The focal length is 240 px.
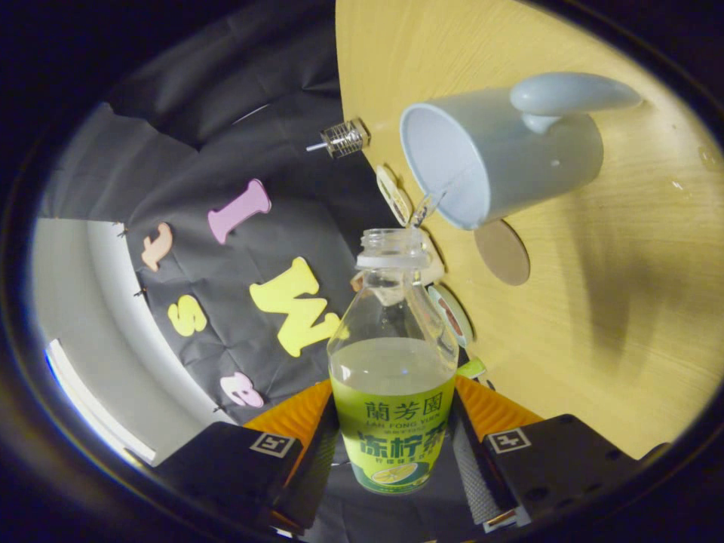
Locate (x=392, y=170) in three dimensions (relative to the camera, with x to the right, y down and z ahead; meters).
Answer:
(0.065, -0.274, 0.528)

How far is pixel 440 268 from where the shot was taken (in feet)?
1.658

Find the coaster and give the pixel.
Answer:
(502, 253)

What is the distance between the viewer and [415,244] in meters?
0.108

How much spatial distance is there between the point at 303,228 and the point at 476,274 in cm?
62.8

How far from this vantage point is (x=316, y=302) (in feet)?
2.898

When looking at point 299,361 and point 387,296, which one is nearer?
point 387,296

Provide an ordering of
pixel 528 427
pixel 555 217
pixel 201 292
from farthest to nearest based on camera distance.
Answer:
1. pixel 201 292
2. pixel 555 217
3. pixel 528 427

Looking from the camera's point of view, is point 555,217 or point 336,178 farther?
point 336,178

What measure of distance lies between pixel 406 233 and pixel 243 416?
1.588 metres

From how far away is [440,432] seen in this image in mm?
94

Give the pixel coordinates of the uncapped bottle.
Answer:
(394, 363)

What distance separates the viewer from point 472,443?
59 mm

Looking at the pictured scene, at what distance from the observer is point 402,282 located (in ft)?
0.348

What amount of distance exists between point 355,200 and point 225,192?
55.1 centimetres

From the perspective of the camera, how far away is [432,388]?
3.44 inches

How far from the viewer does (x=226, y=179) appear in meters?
0.815

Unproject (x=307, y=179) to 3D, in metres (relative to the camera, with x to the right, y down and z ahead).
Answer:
(-0.201, -0.368, 0.787)

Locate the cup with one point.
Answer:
(508, 154)

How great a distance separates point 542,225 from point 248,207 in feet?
3.031
